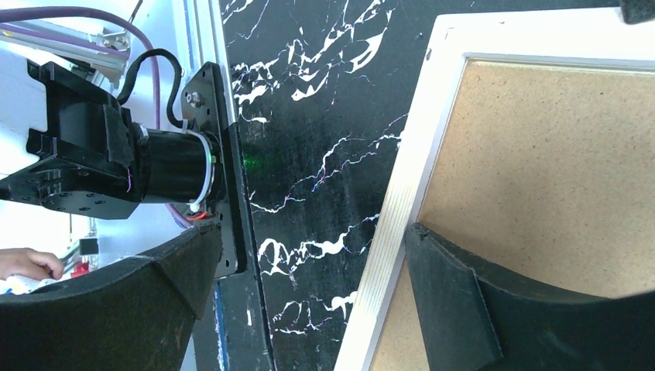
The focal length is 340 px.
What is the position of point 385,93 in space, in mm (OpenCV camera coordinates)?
(31, -50, 182)

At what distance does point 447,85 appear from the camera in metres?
0.140

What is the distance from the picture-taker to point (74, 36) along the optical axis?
494mm

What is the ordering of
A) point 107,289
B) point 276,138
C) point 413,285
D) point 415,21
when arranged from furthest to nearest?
point 276,138 > point 415,21 > point 413,285 > point 107,289

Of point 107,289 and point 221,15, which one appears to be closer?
point 107,289

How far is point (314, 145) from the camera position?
0.720ft

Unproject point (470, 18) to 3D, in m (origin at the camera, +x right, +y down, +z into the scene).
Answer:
(0.057, -0.066, 0.133)

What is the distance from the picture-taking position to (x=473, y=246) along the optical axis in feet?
0.447

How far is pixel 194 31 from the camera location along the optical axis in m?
0.354

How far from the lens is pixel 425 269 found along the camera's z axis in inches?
4.65

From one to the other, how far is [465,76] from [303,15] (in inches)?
5.38

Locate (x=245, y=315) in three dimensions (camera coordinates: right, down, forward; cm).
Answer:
(-6.8, 10.8, 27.6)

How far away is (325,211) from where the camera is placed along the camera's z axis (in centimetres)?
21.1

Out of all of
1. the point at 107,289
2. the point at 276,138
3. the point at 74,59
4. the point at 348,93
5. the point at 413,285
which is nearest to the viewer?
the point at 107,289

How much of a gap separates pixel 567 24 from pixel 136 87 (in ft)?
1.682

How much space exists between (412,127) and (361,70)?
64 millimetres

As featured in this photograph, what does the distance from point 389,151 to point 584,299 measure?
4.84 inches

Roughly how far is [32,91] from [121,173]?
0.065 m

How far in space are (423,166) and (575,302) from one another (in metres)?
0.100

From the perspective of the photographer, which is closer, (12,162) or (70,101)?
(12,162)

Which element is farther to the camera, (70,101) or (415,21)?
(70,101)

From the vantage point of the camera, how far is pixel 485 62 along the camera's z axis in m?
0.136

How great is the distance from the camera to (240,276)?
0.283 metres
